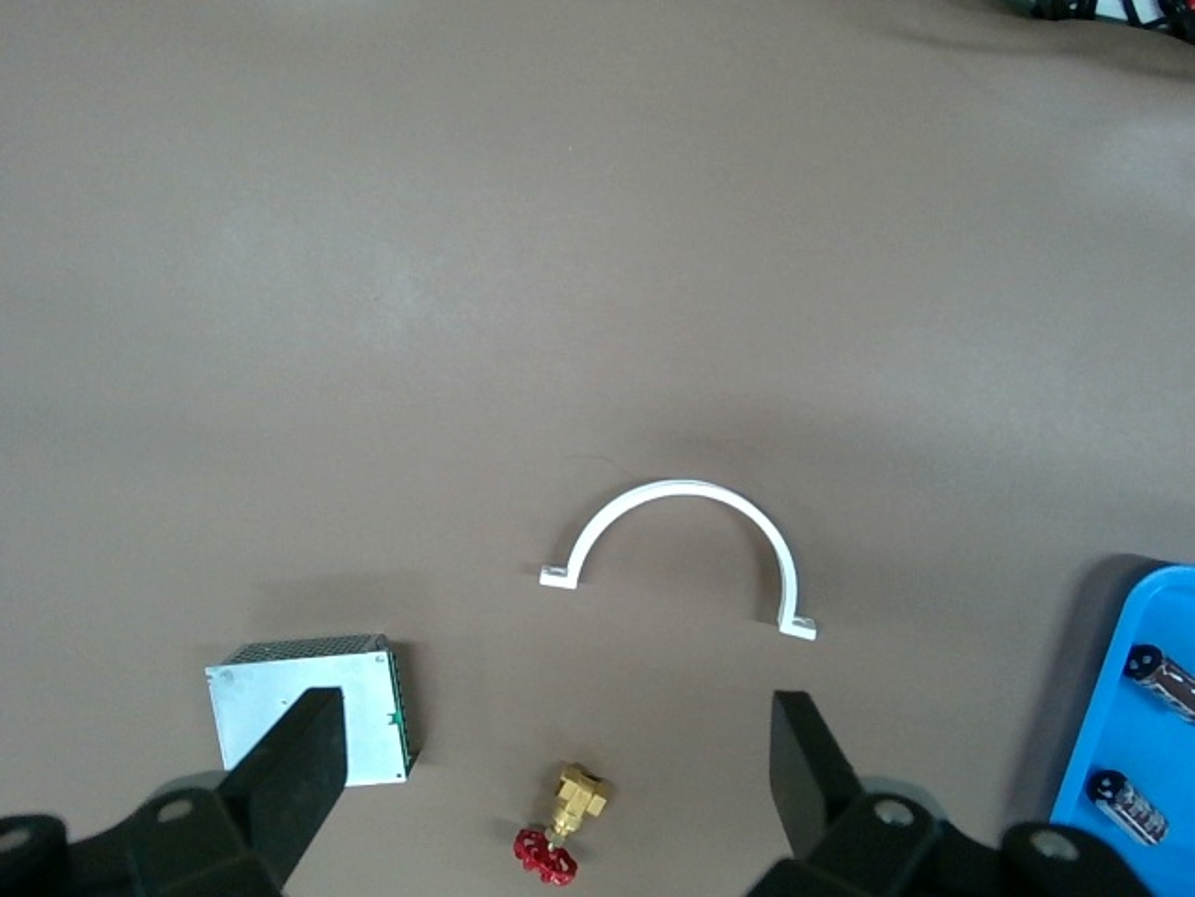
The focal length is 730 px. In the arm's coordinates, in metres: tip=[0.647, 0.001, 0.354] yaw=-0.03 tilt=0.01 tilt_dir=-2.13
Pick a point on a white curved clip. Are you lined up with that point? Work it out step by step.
White curved clip: pixel (684, 490)
Going straight down, the gripper lands at: (591, 496)
Gap right in the image: about 0.064 m
Gap up in the image: about 0.007 m
Image right, in the arm's axes = (cos(yaw), sin(yaw)) = (cos(-0.03), sin(-0.03)) = (1.000, -0.030)
Image up, in the arm's axes = (-sin(yaw), cos(yaw)) = (0.030, 1.000)
Move = gap right * image right + gap up * image up = 0.064 * (1.000, -0.030) + 0.007 * (0.030, 1.000) = (0.064, 0.005) m
Goal = tip + move = (0.647, 0.001) + (0.064, 0.005) = (0.711, 0.006) m
Length of the move = sqrt(0.064^2 + 0.005^2) = 0.064 m
Lined up (within 0.02 m)? 0.064 >= 0.02, so no
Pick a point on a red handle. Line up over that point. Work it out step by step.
Red handle: pixel (544, 858)
Going straight down, the gripper lands at: (591, 496)
Gap right in the image: about -0.040 m
Gap up in the image: about -0.262 m
Image right, in the arm's axes = (cos(yaw), sin(yaw)) = (cos(-0.03), sin(-0.03)) = (1.000, -0.030)
Image up, in the arm's axes = (-sin(yaw), cos(yaw)) = (0.030, 1.000)
Move = gap right * image right + gap up * image up = -0.040 * (1.000, -0.030) + (-0.262) * (0.030, 1.000) = (-0.048, -0.261) m
Goal = tip + move = (0.647, 0.001) + (-0.048, -0.261) = (0.599, -0.260) m
Length of the move = sqrt((-0.048)^2 + (-0.261)^2) = 0.265 m
Lined up already (within 0.02 m)? 0.265 >= 0.02, so no
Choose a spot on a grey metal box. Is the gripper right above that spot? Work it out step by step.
Grey metal box: pixel (260, 707)
Going straight down, the gripper lands at: (591, 496)
Gap right in the image: about -0.236 m
Gap up in the image: about -0.140 m
Image right, in the arm's axes = (cos(yaw), sin(yaw)) = (cos(-0.03), sin(-0.03)) = (1.000, -0.030)
Image up, in the arm's axes = (-sin(yaw), cos(yaw)) = (0.030, 1.000)
Move = gap right * image right + gap up * image up = -0.236 * (1.000, -0.030) + (-0.140) * (0.030, 1.000) = (-0.240, -0.133) m
Goal = tip + move = (0.647, 0.001) + (-0.240, -0.133) = (0.407, -0.132) m
Length of the move = sqrt((-0.240)^2 + (-0.133)^2) = 0.274 m
Lined up (within 0.02 m)? 0.274 >= 0.02, so no
